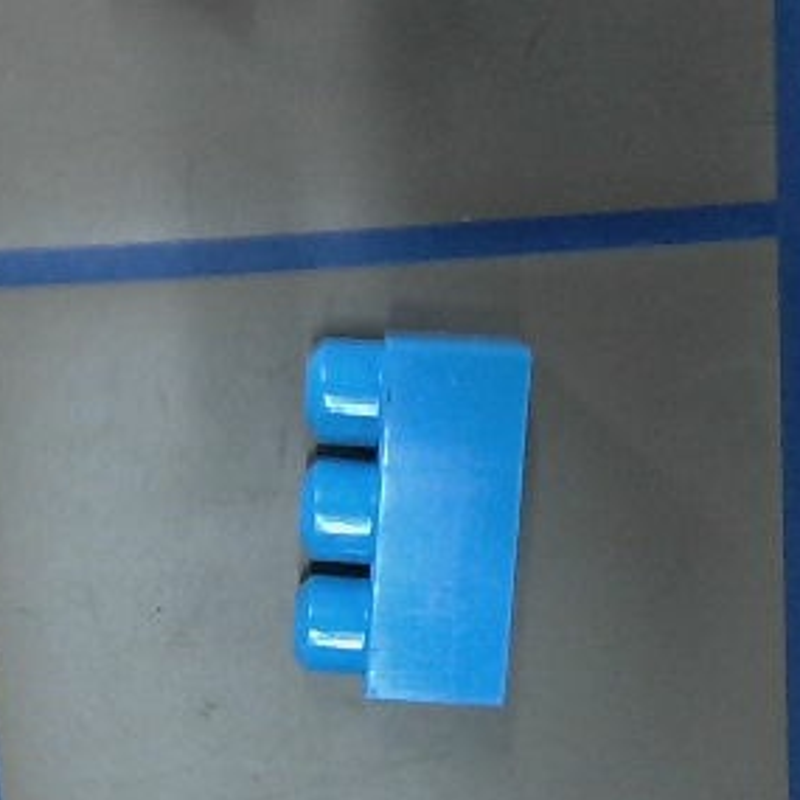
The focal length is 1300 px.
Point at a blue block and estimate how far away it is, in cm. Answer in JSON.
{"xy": [419, 503], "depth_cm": 33.6}
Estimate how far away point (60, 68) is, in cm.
34.5
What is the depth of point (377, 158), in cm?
35.1
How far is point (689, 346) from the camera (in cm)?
36.3
